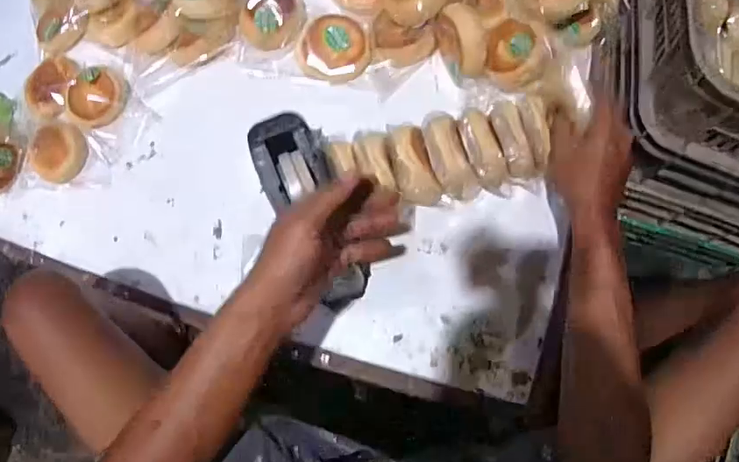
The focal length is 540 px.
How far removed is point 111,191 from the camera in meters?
0.66

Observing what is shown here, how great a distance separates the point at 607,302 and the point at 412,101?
347mm

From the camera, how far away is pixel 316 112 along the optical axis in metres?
0.67

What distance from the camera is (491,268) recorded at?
0.62m

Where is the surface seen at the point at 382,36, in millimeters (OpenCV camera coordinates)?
(21, -248, 660)

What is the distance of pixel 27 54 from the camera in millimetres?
720

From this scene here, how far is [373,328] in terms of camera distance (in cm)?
61.5

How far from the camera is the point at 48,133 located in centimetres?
64.2

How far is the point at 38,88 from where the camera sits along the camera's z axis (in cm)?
65.5

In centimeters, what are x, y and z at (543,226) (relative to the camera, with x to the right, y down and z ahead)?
(20.9, -0.6, 62.3)

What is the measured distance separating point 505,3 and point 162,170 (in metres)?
0.51

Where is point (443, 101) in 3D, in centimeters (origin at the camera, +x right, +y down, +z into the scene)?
(9.5, -16.1, 66.1)

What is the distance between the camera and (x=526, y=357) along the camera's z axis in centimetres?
59.1

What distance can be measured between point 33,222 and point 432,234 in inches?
21.51

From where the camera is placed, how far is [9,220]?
65.6 cm
